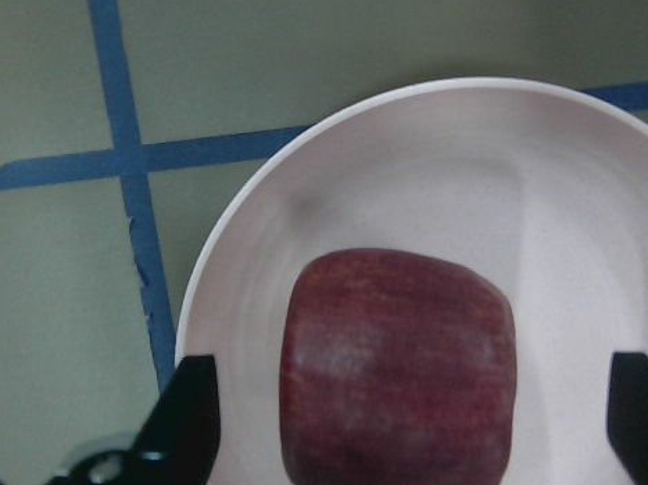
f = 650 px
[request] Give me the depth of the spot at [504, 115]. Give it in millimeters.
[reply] 206
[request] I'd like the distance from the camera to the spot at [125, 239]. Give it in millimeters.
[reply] 240
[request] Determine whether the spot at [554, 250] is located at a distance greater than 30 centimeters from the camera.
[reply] No.
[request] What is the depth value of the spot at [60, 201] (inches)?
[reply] 9.4
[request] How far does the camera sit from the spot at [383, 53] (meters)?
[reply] 0.220
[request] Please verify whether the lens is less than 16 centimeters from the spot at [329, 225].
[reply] No.
